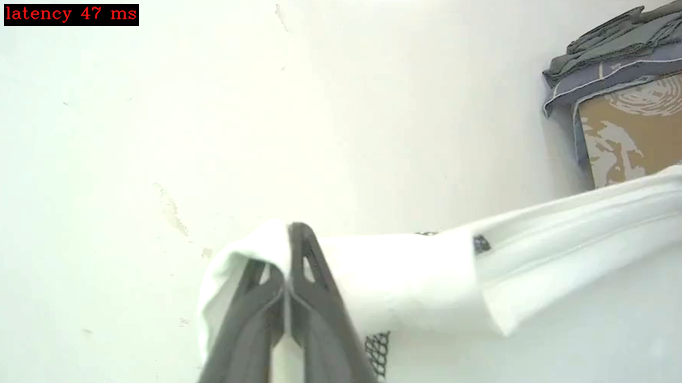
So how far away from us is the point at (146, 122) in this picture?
Approx. 49.9 cm
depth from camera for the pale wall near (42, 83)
Approx. 42.9 cm
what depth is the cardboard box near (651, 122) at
Approx. 94.6 cm
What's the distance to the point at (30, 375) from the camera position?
Approx. 38.5 cm
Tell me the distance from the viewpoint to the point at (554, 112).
Approx. 106.8 cm
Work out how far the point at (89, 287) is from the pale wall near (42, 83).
Approx. 26.5 cm
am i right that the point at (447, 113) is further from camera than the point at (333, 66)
Yes
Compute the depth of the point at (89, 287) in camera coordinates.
Approx. 43.0 cm
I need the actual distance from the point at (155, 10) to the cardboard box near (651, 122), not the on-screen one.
Approx. 109.4 cm
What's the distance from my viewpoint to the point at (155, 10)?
Approx. 51.6 cm
